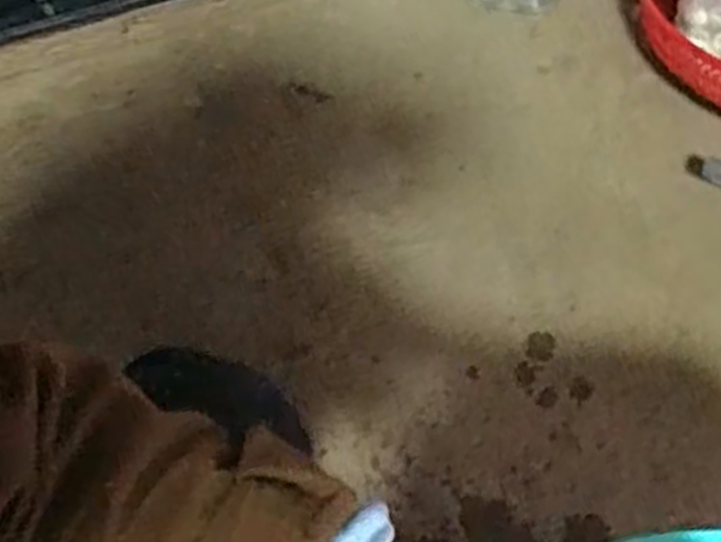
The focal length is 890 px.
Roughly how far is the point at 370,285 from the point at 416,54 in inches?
10.54

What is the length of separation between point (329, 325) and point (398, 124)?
22.8 centimetres

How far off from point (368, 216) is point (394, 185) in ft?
0.15

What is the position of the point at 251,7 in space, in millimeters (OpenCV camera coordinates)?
(-118, -287, 950)

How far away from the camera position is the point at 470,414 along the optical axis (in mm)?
842

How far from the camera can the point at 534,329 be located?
86.2cm

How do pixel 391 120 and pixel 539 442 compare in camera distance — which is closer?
pixel 539 442

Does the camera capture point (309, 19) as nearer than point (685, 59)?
No

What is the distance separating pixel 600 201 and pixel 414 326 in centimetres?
23.6

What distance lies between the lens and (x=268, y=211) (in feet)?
3.00

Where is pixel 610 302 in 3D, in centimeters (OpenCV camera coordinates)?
(24.4, 3.0, 86.9)

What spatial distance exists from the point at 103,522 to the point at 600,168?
71.9cm

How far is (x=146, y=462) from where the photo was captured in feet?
1.07

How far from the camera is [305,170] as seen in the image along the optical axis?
3.037 feet

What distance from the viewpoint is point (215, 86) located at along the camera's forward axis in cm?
94.9

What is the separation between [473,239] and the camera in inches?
35.04

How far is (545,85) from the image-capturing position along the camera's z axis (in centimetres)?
94.4

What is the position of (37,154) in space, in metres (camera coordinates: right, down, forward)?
(-0.334, -0.122, 0.925)

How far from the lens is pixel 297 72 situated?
37.29 inches

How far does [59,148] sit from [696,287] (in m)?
0.66

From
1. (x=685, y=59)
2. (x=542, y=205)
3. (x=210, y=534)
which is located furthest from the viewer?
(x=542, y=205)

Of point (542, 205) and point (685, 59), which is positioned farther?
point (542, 205)

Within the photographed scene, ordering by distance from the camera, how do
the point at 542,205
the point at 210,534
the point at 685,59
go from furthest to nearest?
the point at 542,205
the point at 685,59
the point at 210,534
